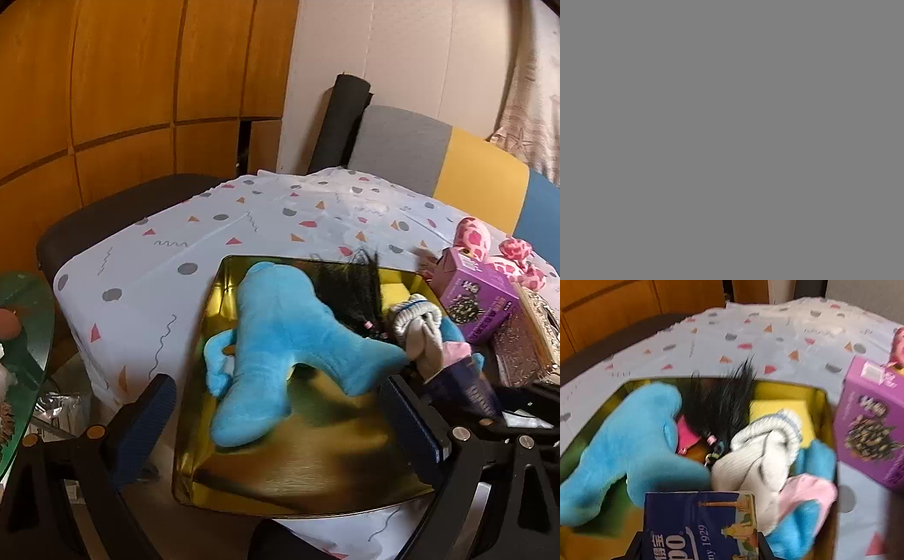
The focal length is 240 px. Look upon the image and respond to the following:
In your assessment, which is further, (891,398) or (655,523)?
(891,398)

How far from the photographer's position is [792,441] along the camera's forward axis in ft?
0.59

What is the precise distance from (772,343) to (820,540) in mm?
401

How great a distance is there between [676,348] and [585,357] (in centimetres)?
32.0

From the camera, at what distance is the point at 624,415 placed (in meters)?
0.22

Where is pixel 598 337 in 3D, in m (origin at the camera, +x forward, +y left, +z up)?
(0.764, 0.483, 0.342)

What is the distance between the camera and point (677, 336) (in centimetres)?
56.9

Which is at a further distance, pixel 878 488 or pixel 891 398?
pixel 878 488

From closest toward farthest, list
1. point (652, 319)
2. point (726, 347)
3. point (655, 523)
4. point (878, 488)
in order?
point (655, 523) → point (878, 488) → point (726, 347) → point (652, 319)

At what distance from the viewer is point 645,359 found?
497 millimetres

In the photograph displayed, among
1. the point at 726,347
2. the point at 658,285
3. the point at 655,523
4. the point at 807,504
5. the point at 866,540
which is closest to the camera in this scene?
the point at 655,523

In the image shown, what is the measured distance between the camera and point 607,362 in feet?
1.72

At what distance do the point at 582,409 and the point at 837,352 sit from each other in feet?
1.66

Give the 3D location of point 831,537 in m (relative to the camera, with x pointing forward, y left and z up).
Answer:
(0.134, -0.069, -0.074)

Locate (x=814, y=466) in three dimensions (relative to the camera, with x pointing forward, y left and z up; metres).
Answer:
(0.169, -0.063, -0.032)

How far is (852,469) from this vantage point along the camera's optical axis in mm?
235

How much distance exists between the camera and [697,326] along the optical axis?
60.4 centimetres

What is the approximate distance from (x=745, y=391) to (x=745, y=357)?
20.9 cm

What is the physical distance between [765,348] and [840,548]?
375 millimetres

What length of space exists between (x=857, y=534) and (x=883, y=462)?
0.246ft

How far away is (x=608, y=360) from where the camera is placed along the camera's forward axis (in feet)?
1.76

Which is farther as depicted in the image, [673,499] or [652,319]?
[652,319]

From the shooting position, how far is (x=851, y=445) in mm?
220
